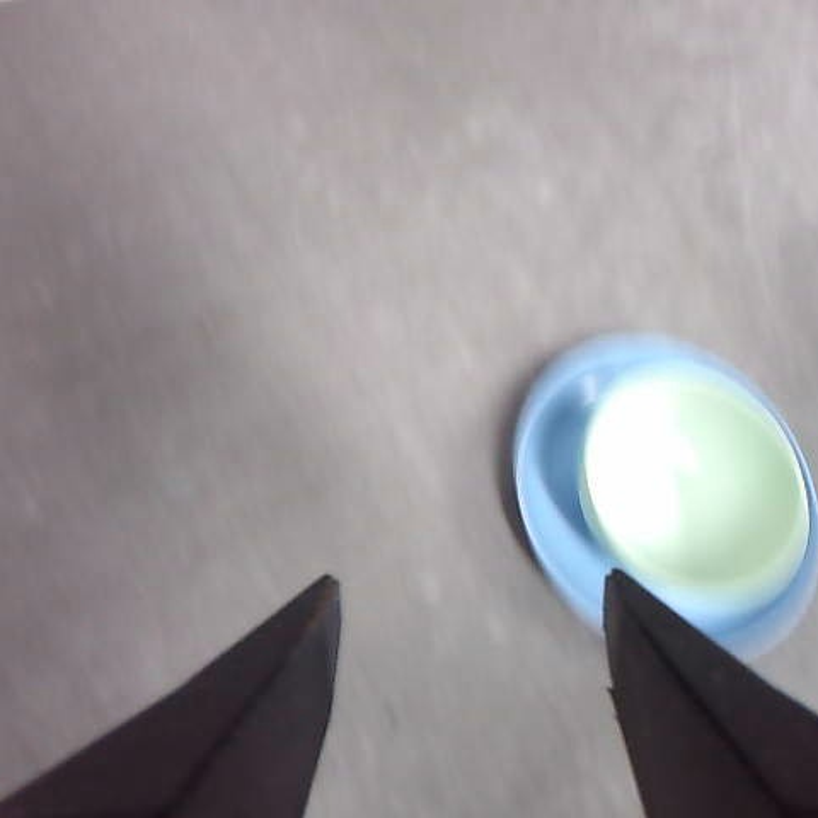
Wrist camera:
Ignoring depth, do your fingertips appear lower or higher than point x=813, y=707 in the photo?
higher
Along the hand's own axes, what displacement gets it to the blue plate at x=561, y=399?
5.3 cm right / 9.0 cm down / 34.5 cm forward
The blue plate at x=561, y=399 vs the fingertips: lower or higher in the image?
higher
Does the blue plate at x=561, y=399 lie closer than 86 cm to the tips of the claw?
yes
